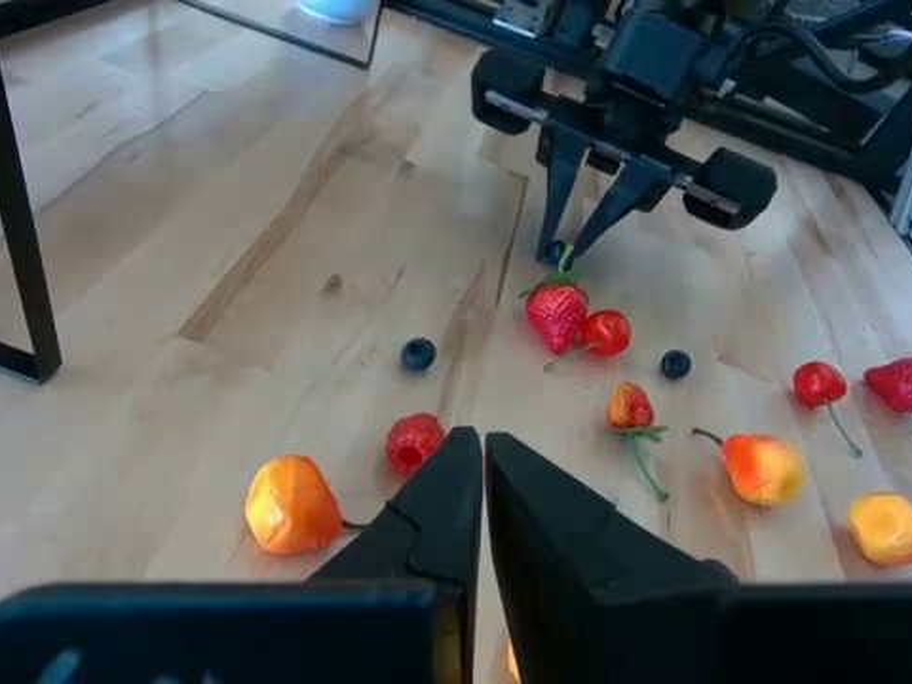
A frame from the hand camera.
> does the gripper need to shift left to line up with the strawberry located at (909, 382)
no
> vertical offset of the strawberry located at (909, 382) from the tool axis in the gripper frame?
down 8.9 cm
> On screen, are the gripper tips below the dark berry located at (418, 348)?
yes
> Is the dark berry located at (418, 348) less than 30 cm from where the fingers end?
yes
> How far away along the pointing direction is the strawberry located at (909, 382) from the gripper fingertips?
about 24.0 cm
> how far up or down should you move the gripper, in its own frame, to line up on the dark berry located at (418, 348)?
down 4.5 cm
